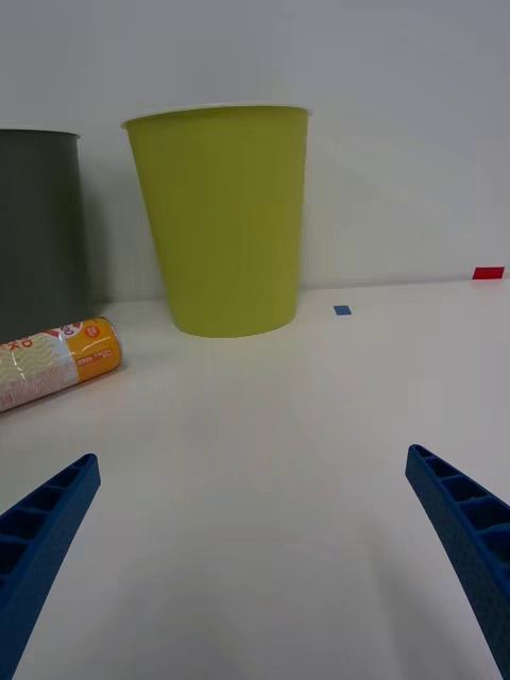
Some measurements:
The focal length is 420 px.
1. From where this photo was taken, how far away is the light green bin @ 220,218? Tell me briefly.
Roughly 41 cm.
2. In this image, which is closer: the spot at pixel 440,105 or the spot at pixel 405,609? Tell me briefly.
Looks like the spot at pixel 405,609.
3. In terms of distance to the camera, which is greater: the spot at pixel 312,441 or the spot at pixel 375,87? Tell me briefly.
The spot at pixel 375,87.
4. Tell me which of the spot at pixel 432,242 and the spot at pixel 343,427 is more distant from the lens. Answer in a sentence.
I think the spot at pixel 432,242.
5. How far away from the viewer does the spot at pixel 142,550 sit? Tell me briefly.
Depth: 21 cm.
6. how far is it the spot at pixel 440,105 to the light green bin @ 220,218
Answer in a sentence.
They're about 36 cm apart.
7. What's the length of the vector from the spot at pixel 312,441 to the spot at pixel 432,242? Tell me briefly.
Somewhere around 45 cm.
